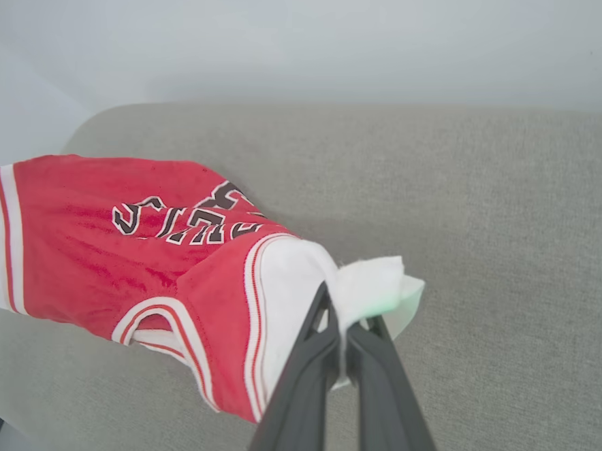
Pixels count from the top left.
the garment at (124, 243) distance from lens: 29 cm
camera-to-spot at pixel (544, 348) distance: 24 cm
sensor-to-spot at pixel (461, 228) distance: 30 cm
